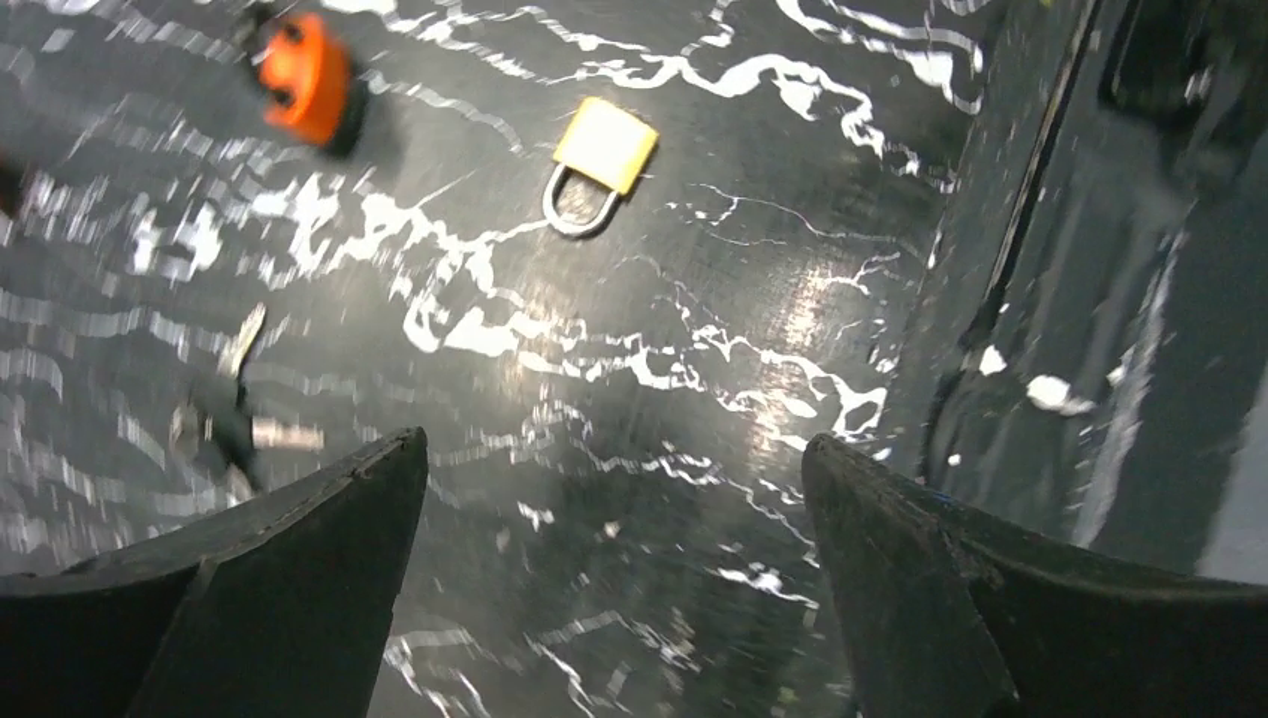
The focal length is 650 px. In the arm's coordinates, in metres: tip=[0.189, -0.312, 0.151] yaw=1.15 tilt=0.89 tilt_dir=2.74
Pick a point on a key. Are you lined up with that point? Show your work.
Key: at (226, 427)
Spot straight below the gripper: (623, 408)
Gap right in the picture: about -0.181 m
Gap up in the picture: about -0.010 m
Picture right, in the arm's axes = (cos(yaw), sin(yaw)) = (cos(1.15), sin(1.15)) = (0.408, 0.913)
Picture up, in the arm's axes = (-sin(yaw), cos(yaw)) = (-0.913, 0.408)
Move = gap right * picture right + gap up * picture up = -0.181 * (0.408, 0.913) + (-0.010) * (-0.913, 0.408) = (-0.065, -0.169) m
Goal = tip + move = (0.189, -0.312) + (-0.065, -0.169) = (0.124, -0.481) m
Distance to move = sqrt((-0.065)^2 + (-0.169)^2) = 0.181 m
Lined up (within 0.02 m)? 0.181 >= 0.02, so no
